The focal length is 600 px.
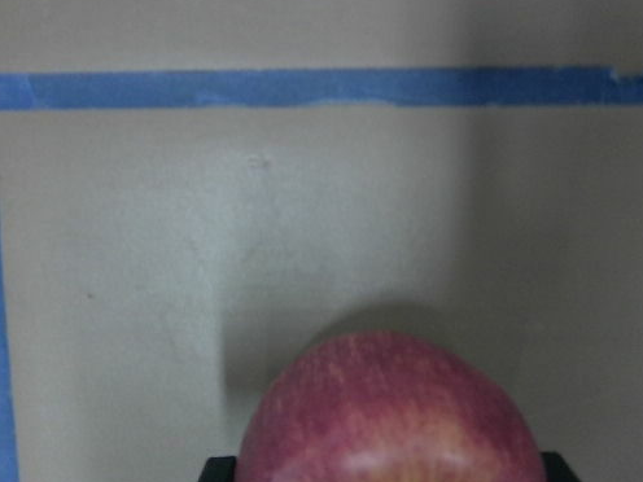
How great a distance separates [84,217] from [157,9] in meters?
0.060

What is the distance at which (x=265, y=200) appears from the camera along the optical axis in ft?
0.550

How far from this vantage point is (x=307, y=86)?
16.2 centimetres

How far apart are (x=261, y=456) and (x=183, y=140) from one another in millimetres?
88

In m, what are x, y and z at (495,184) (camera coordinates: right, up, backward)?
(0.047, 0.015, -0.162)

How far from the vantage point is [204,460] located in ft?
0.589

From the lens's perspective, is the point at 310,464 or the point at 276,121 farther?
the point at 276,121

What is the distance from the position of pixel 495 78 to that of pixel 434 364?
0.078 meters

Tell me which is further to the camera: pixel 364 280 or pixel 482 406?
pixel 364 280

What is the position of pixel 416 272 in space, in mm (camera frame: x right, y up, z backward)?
(27, -9, -167)

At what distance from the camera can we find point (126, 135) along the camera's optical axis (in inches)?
6.62

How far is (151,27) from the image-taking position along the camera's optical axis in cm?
16.4

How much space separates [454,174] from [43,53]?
11.6 cm

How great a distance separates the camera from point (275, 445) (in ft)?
0.407

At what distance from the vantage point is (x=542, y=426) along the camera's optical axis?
0.170 m

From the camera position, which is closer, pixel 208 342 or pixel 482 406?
pixel 482 406

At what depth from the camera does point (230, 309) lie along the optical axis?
6.79 inches

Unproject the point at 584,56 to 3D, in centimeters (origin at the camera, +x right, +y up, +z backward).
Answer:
(6.8, 4.8, -15.6)

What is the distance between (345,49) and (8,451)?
15.6cm

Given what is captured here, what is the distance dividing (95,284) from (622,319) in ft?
0.490

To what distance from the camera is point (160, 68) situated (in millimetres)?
165
